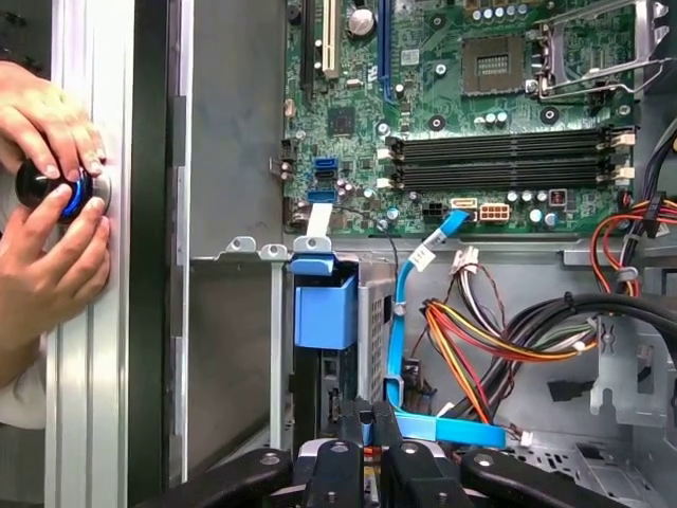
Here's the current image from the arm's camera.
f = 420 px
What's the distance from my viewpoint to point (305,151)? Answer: 0.33 meters
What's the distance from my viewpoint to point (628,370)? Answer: 0.23 meters
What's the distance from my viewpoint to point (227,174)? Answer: 0.27 meters
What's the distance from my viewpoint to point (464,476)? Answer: 0.10 meters
